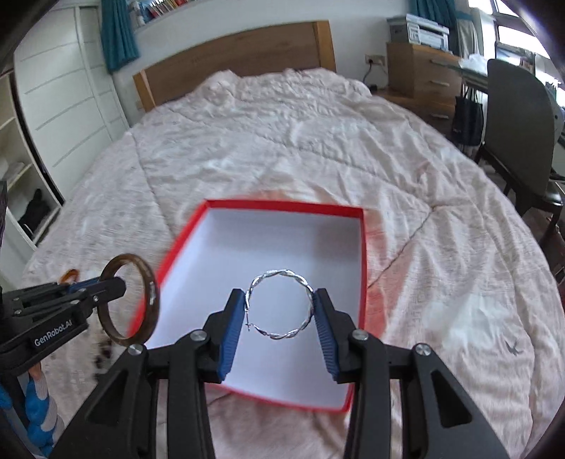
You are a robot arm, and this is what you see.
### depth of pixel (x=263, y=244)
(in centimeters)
approximately 26.6 cm

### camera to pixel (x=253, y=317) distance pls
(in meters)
approximately 0.206 m

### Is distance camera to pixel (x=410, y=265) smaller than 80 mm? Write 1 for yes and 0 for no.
0

